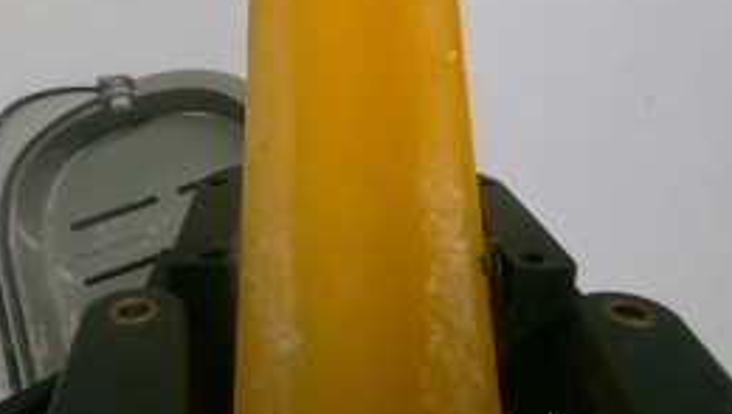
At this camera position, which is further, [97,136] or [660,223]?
[660,223]

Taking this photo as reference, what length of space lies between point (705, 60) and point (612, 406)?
273mm

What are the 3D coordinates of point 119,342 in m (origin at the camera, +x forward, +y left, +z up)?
(0.068, 0.028, -0.016)

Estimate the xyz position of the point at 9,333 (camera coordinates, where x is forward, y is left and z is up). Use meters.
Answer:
(0.145, 0.090, -0.032)

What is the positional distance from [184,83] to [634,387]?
137 mm

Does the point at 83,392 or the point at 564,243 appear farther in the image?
the point at 564,243

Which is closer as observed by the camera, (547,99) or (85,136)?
(85,136)

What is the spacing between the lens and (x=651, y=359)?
0.070 meters

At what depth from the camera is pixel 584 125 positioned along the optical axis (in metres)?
0.259

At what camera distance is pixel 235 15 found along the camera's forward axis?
233 millimetres

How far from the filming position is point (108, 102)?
159 millimetres

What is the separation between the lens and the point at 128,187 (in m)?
0.167

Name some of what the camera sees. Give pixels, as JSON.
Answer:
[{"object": "wire clip", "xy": [80, 218]}]

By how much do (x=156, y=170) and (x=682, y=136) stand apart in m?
0.219

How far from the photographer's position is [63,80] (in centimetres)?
20.4

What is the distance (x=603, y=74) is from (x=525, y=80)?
0.039 m

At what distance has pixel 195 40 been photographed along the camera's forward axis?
224 millimetres

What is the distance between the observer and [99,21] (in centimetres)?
21.5
